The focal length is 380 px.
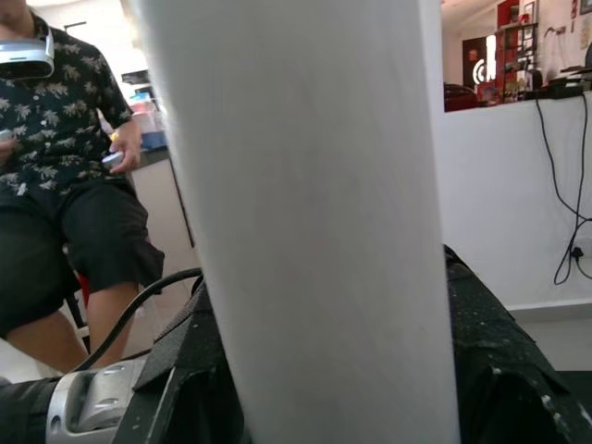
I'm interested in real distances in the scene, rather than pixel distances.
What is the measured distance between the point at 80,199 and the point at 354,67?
4.101ft

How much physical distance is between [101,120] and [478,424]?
143.0 cm

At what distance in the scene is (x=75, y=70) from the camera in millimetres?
1149

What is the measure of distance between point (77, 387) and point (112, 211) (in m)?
0.98

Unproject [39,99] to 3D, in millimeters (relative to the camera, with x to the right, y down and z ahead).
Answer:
(-759, -342, 1094)

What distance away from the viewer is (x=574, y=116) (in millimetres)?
895

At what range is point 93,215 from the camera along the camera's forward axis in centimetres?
107.8

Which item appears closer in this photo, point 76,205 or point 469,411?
point 469,411

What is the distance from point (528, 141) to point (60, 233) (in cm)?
129.4

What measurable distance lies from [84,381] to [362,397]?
9.45 inches

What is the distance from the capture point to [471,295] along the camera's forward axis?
71 millimetres

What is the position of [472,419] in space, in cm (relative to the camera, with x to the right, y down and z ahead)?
(2.9, 3.4, 6.2)

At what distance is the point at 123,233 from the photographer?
1076mm

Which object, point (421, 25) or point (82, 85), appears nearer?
point (421, 25)

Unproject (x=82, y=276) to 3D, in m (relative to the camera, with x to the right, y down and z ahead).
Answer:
(-0.609, 0.168, 1.054)

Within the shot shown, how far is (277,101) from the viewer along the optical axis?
0.168 ft

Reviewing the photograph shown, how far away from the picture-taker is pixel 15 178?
109.6 centimetres

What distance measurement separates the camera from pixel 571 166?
3.007 feet

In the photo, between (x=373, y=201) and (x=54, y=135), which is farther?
(x=54, y=135)

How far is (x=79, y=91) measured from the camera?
1157 mm
